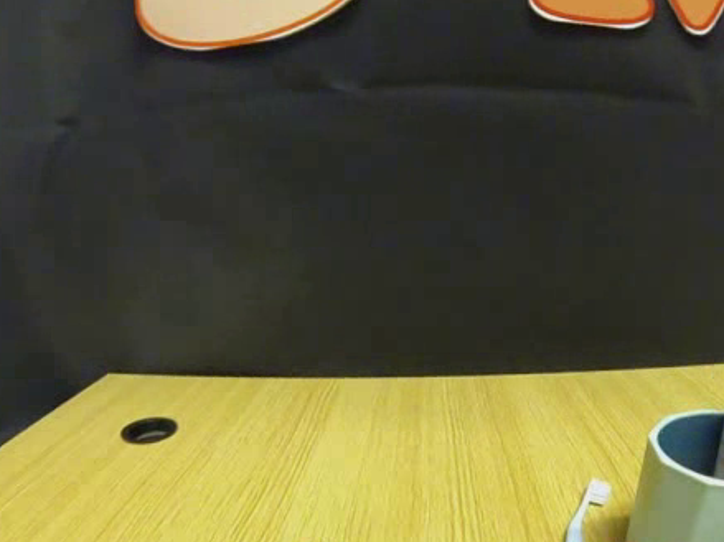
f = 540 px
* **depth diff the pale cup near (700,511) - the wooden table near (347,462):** -234 mm
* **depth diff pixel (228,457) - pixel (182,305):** -164 mm
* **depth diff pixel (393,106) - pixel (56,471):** 98 mm
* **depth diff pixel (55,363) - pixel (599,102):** 180 mm
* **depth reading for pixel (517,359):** 559 mm
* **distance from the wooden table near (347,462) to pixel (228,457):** 105 mm
